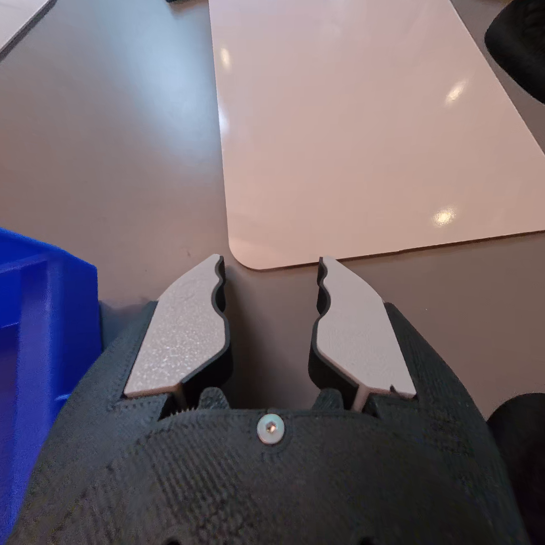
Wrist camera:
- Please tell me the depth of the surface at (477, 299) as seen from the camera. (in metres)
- Approximately 0.138 metres
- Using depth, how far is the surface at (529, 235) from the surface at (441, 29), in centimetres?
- Approximately 20.7 centimetres
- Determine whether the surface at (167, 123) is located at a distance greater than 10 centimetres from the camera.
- Yes
